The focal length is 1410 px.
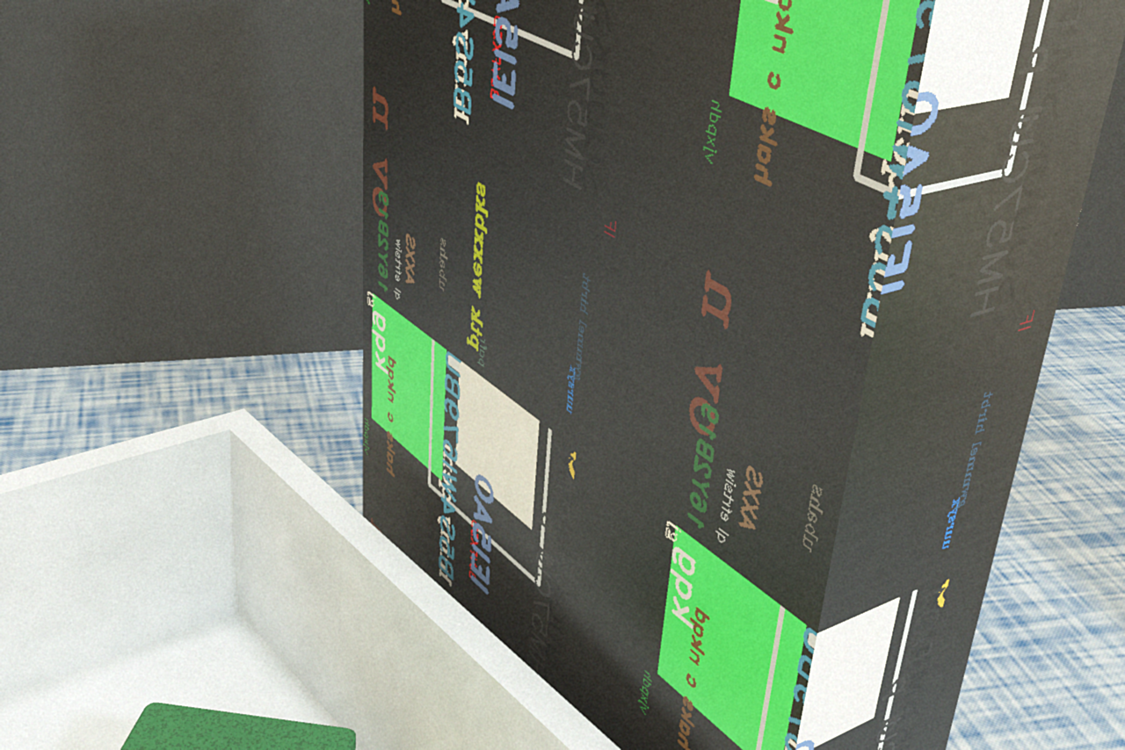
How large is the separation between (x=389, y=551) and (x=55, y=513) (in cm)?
10.7

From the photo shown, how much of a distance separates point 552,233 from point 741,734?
0.12 m

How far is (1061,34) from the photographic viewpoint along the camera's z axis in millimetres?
245

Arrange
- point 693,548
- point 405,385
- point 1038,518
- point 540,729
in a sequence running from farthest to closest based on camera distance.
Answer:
point 1038,518
point 405,385
point 540,729
point 693,548

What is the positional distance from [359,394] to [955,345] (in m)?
0.40

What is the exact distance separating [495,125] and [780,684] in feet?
0.47

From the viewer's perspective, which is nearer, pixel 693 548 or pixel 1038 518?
pixel 693 548

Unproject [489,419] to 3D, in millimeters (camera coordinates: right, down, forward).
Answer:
(-19, 12, 369)

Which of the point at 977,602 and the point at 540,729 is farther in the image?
the point at 540,729

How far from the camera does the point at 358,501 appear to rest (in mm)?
556

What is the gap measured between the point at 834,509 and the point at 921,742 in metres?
0.09

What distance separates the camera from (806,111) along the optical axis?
25.1cm

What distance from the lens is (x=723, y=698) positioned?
1.020ft

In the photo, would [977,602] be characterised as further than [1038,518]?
No

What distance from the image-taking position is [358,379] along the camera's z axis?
25.42 inches

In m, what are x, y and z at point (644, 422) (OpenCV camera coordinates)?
(0.018, 0.011, 0.312)

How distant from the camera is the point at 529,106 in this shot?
322 mm

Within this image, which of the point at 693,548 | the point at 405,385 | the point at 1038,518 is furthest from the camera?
the point at 1038,518

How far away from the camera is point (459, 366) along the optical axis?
1.234 feet

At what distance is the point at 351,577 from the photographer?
0.41 meters

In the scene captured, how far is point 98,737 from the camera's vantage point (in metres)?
0.43

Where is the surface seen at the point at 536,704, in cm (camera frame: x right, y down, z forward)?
(-0.6, 8.0, 34.5)

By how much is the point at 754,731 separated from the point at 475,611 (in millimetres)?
117
